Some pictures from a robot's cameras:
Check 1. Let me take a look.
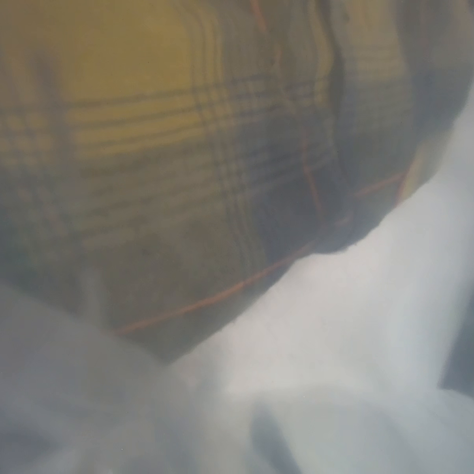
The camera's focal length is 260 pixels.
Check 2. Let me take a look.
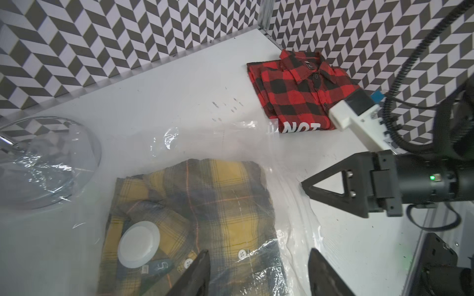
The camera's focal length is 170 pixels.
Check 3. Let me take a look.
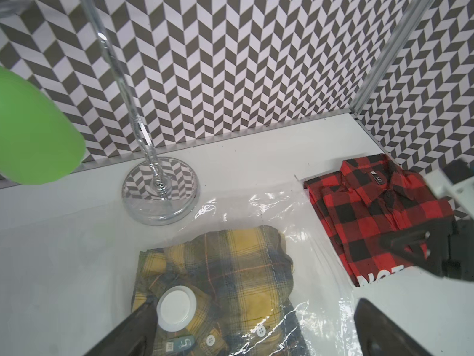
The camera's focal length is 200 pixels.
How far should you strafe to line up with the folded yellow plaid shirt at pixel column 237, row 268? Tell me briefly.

Just about 0.3 centimetres to the left.

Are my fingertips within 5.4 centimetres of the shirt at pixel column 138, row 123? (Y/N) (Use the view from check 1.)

N

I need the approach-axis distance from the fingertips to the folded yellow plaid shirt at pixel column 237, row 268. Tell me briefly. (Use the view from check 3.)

About 15.1 centimetres, forward only.

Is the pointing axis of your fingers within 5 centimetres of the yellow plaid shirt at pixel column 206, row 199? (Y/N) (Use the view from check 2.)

N

